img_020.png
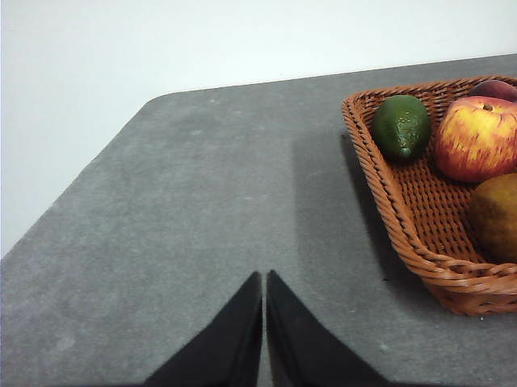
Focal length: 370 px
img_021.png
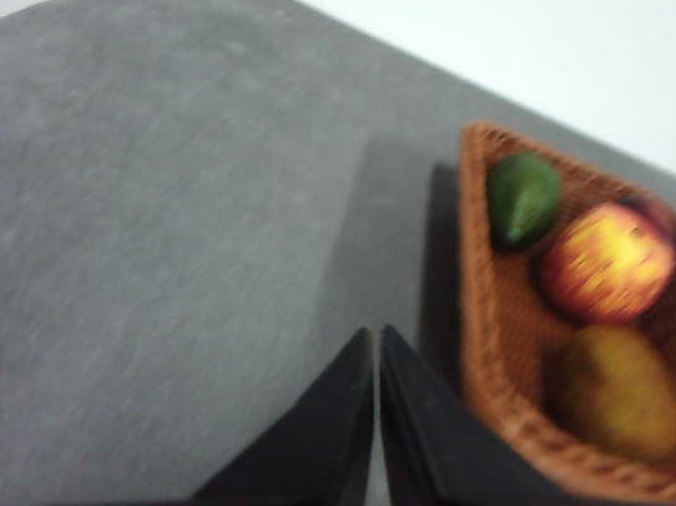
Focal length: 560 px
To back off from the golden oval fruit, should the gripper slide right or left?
Left
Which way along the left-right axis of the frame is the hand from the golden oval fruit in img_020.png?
Left
